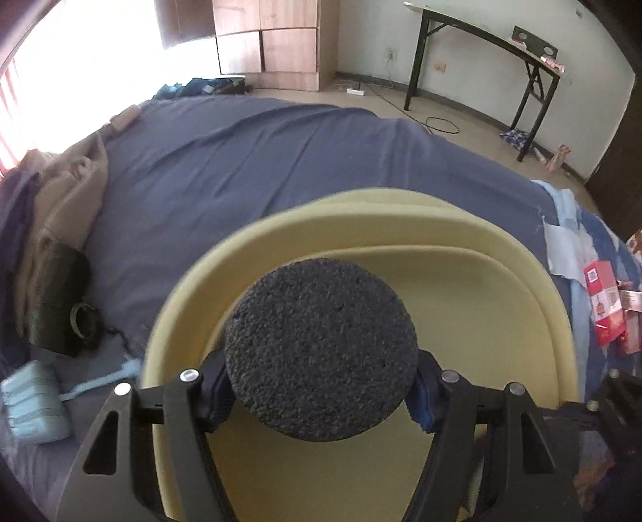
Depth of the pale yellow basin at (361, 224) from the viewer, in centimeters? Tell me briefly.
The pale yellow basin at (361, 224) has a depth from the camera of 11.5cm.
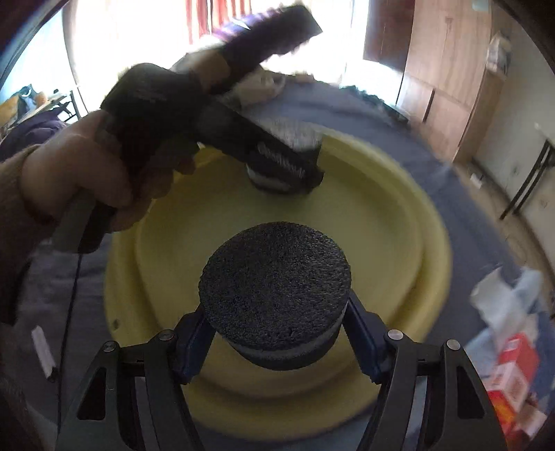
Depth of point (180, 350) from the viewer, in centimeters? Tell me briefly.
Point (180, 350) has a depth from the camera of 6.7cm.
